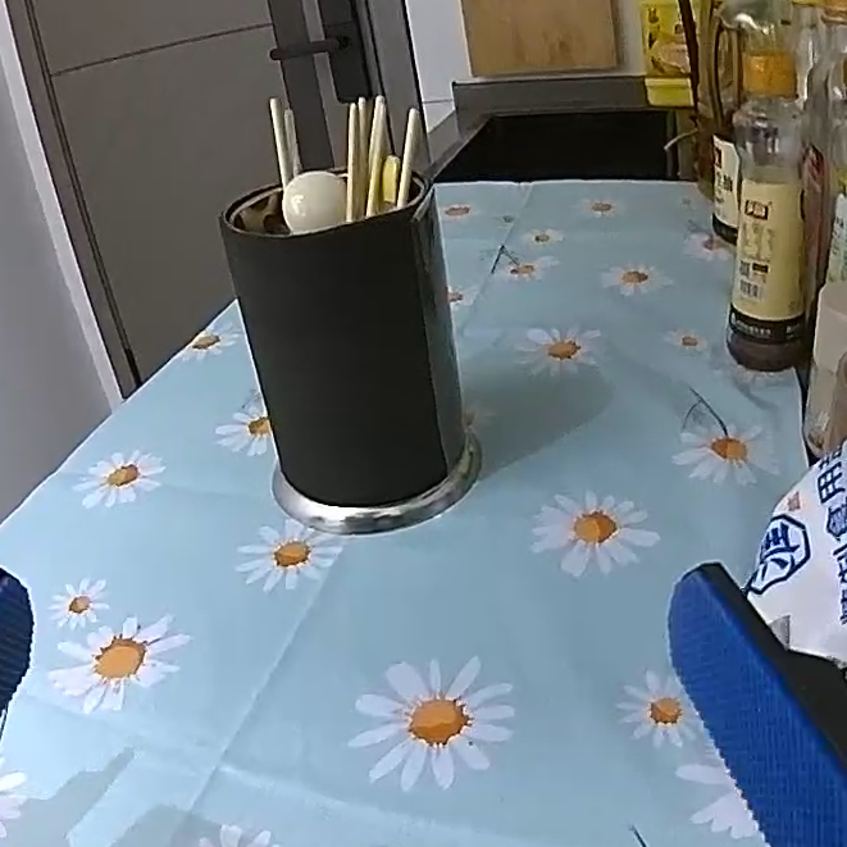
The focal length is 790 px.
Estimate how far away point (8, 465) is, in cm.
175.5
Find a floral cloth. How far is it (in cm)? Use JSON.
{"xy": [315, 841], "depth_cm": 24.9}
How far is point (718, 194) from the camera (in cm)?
63.9
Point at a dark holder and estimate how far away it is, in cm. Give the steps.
Location: (351, 332)
Endpoints: (256, 371), (453, 337)
Size in pixels = √((453 - 256)² + (371 - 337)²) = 200 px
Physical size ≈ 9.9 cm
Depth = focal length · physical size / size in pixels = 790 · 9.9 / 200 = 39.1 cm
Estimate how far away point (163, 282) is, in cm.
183.2
